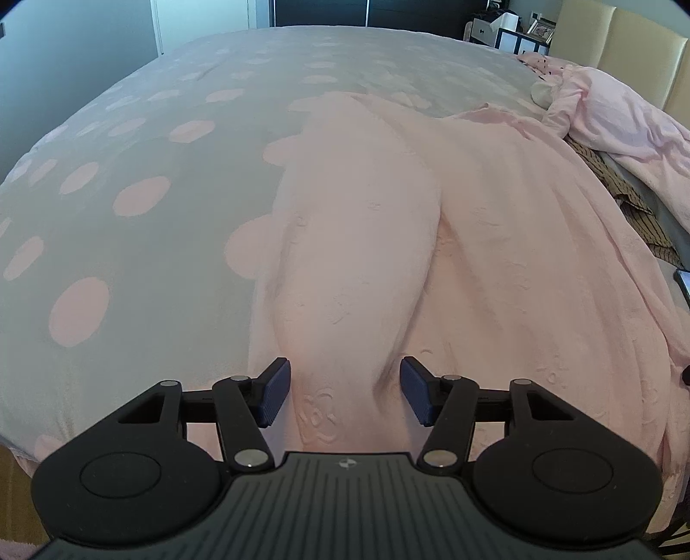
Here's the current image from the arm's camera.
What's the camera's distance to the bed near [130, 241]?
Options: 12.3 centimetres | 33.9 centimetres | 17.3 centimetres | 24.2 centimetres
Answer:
24.2 centimetres
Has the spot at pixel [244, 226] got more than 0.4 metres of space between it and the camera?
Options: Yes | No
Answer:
No
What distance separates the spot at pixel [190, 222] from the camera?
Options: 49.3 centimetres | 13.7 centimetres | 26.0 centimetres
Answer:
26.0 centimetres
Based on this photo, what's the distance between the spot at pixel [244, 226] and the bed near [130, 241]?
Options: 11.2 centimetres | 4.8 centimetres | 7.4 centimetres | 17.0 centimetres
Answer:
11.2 centimetres
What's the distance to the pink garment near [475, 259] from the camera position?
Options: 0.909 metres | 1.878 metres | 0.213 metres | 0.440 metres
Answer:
0.213 metres
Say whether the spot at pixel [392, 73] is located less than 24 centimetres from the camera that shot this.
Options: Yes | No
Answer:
No
